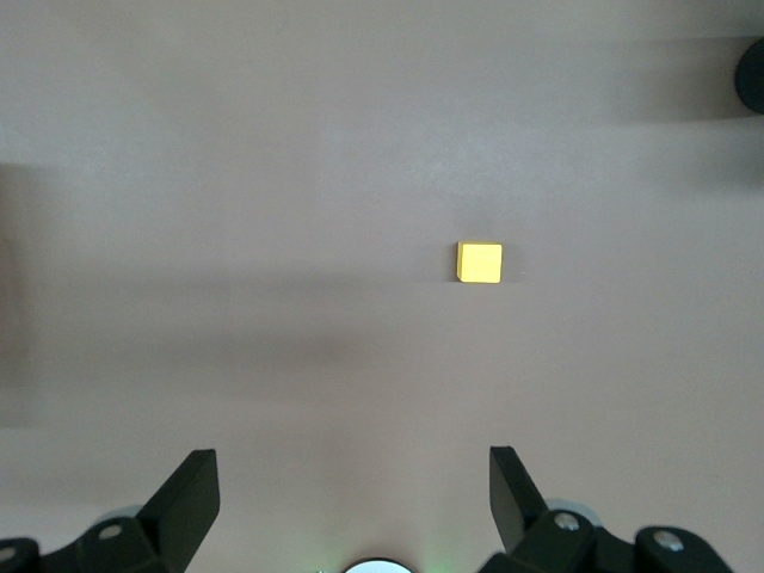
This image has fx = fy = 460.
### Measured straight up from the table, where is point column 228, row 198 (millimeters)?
0 mm

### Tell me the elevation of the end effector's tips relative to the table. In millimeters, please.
487 mm

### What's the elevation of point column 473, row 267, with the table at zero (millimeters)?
44 mm

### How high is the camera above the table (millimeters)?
638 mm

